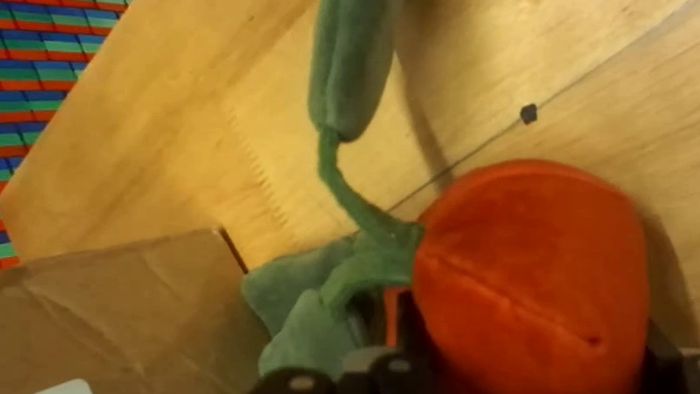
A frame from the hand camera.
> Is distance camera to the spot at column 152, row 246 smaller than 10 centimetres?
No.
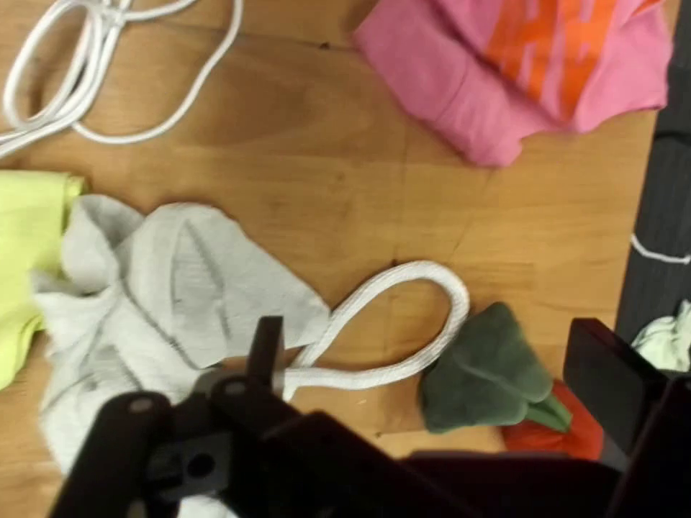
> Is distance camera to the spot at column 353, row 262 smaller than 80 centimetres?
Yes.
